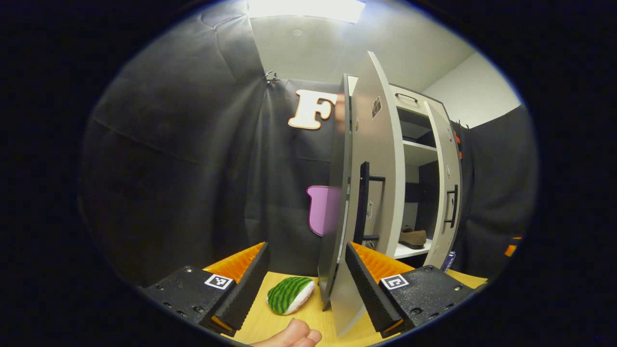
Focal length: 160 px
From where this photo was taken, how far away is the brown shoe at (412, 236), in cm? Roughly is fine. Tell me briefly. From the viewpoint of this photo, the brown shoe at (412, 236) is 42 centimeters away.
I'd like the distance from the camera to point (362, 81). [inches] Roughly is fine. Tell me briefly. The depth of point (362, 81) is 12 inches.
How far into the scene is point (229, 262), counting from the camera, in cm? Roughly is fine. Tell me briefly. Point (229, 262) has a depth from the camera of 9 centimeters.
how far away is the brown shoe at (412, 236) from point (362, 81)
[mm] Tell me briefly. Point (362, 81) and the brown shoe at (412, 236) sit about 593 millimeters from each other.
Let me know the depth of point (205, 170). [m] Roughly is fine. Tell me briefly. The estimated depth of point (205, 170) from the camera is 0.35 meters.
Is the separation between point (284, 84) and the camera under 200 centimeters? Yes
